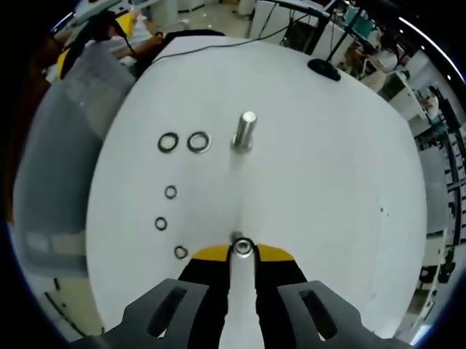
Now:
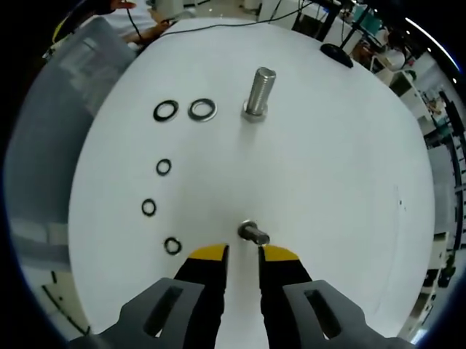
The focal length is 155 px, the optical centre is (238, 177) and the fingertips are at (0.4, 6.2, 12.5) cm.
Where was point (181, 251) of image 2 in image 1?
[187, 256]
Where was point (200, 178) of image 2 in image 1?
[200, 201]
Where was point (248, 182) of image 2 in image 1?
[239, 203]
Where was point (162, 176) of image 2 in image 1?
[169, 199]
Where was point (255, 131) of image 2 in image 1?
[244, 160]
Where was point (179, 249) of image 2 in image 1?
[186, 255]
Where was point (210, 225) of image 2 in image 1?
[209, 236]
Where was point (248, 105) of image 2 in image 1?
[236, 140]
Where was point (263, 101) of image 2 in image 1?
[249, 136]
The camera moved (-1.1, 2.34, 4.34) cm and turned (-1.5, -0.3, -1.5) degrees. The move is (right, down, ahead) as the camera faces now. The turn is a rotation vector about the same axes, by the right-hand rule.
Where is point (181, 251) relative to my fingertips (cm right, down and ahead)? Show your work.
Same point in image 1: (187, 256)
Lens distortion: too large to triangulate
Estimated depth: about 13.2 cm
Right of the camera: about -5.6 cm
Down from the camera: about 7.3 cm
Offset = (right, down, depth) - fingertips = (-5.6, 7.3, 13.2) - (0.4, 6.2, 12.5) = (-6.0, 1.1, 0.7) cm
Between the fingers? no
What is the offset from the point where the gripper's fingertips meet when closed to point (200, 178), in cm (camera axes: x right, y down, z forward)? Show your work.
Same point in image 1: (200, 201)
Lens distortion: small
Corrected for the turn = (200, 201) rotated by (1.5, 0.3, 1.5) degrees = (200, 196)
Shift in y = 196 - 178 = 18 px
Pixels from centre = 196 - 177 = 19 px
Depth = (focal length * move down - pixels from centre * move ahead) / shift = (155 * 2.34 - 19 * 4.34) / 18 = (362.7 - 82.46) / 18 = 280.24 / 18 = 15.6 cm
Right of the camera = (x - centre x) * depth / focal length = (200 - 238) * 15.6 / 155 = -3.8 cm
Down from the camera = (y - centre y) * depth / focal length = (178 - 177) * 15.6 / 155 = 0.1 cm
Offset = (right, down, depth) - fingertips = (-3.8, 0.1, 15.6) - (0.4, 6.2, 12.5) = (-4.2, -6.1, 3.1) cm
Between the fingers? no
